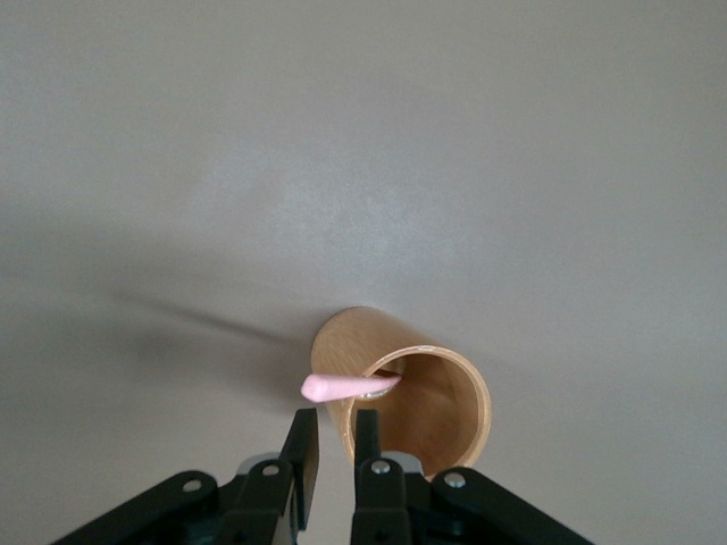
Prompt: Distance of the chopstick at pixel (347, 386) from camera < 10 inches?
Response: yes

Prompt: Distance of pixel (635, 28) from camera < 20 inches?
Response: yes

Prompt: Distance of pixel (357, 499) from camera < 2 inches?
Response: no

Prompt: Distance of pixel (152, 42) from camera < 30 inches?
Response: yes

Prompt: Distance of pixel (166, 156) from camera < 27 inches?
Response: yes

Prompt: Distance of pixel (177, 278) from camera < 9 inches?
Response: no

